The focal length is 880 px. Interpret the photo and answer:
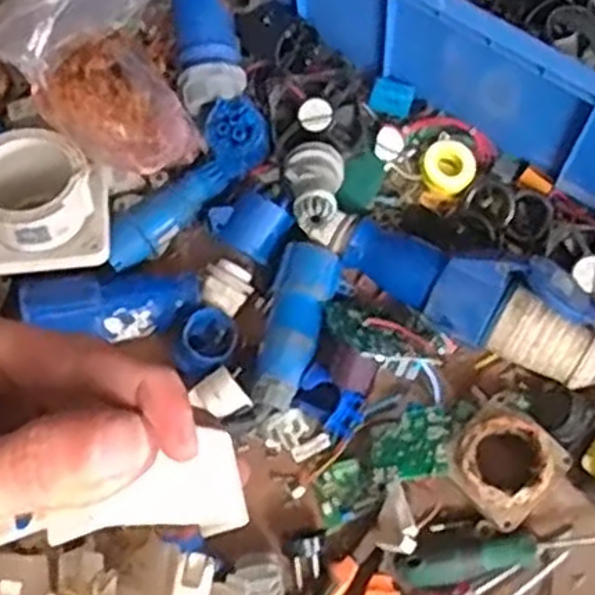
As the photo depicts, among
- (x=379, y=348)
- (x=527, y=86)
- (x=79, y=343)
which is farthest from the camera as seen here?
(x=527, y=86)

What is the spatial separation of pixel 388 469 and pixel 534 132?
12.78 inches

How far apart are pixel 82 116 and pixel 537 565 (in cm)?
51.3

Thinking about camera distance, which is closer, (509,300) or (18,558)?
(18,558)

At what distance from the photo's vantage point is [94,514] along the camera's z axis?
213mm

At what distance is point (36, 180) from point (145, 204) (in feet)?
0.308

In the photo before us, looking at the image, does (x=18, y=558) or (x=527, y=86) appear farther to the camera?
(x=527, y=86)

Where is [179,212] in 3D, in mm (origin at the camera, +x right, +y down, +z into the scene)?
(-103, -74, 768)

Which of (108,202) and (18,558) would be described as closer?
(18,558)

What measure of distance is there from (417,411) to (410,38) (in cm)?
33.2

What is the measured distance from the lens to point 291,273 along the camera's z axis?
74.1 cm

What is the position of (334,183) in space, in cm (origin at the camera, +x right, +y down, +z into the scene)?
(3.2, -9.9, 76.0)

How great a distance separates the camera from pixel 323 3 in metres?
0.779

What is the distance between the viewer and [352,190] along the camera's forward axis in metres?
0.779

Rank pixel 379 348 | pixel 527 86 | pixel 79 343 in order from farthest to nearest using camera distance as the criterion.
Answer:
pixel 527 86 > pixel 379 348 > pixel 79 343

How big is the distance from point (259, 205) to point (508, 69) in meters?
0.253

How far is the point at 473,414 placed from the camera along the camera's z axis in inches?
28.23

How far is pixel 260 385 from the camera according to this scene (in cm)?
70.8

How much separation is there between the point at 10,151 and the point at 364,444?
14.75 inches

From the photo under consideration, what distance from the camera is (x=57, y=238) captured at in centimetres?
71.9

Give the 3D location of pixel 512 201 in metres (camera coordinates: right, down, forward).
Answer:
(0.189, -0.085, 0.761)

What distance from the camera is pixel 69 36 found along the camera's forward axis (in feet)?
2.205

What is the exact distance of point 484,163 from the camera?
780mm
